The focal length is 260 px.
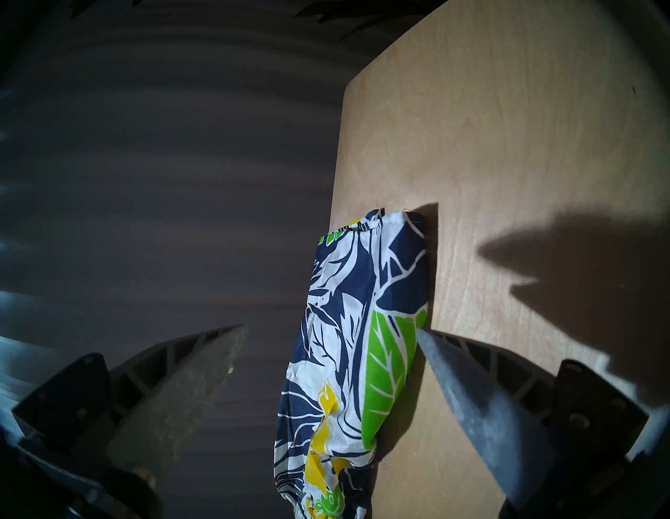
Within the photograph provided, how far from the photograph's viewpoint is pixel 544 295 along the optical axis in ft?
0.40

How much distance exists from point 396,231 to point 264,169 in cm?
77.5

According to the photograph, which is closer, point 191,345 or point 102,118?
point 191,345

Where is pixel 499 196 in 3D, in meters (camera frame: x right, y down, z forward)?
(0.105, -0.038, 0.148)

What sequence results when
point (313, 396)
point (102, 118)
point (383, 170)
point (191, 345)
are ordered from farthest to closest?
1. point (102, 118)
2. point (313, 396)
3. point (383, 170)
4. point (191, 345)

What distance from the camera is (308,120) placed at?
85.8 centimetres

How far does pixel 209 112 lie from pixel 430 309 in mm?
896

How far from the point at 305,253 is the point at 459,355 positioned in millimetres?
919

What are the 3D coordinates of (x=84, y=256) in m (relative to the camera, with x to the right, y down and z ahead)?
(-0.867, -0.004, 0.756)

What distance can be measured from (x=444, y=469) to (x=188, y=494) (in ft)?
5.73

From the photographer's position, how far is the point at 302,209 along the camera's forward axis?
93.3 cm

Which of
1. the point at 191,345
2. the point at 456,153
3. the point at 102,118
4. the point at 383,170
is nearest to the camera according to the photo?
the point at 191,345

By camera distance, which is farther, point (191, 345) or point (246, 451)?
point (246, 451)

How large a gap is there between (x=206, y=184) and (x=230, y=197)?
0.286 ft

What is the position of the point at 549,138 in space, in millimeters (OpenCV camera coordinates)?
(117, -64, 115)

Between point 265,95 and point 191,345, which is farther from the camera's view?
point 265,95

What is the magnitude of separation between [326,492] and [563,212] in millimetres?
346

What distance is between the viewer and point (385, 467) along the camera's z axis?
25.1cm

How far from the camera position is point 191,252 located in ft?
2.83

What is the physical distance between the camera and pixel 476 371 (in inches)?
2.76

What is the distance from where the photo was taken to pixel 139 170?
745 millimetres

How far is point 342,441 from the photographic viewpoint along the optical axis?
215 mm

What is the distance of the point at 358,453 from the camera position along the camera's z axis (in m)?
0.21
